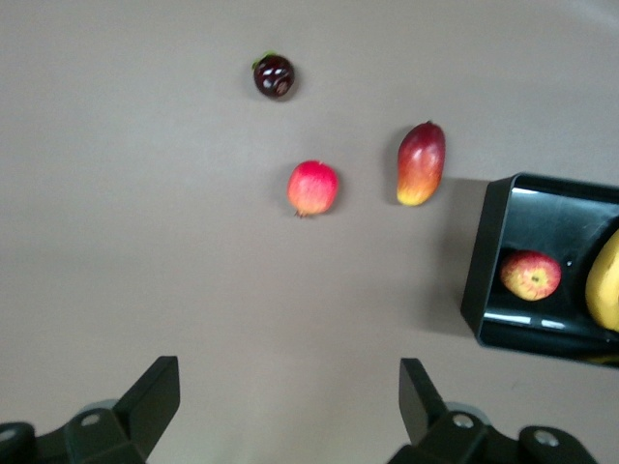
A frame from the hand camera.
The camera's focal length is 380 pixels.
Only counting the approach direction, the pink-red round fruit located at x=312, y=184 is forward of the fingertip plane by 372 millimetres.
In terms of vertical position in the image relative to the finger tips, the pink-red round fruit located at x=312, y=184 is further up.
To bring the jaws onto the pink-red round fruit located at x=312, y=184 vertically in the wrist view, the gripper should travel 103 millimetres up.
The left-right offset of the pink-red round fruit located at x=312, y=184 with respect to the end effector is 10 millimetres to the right.
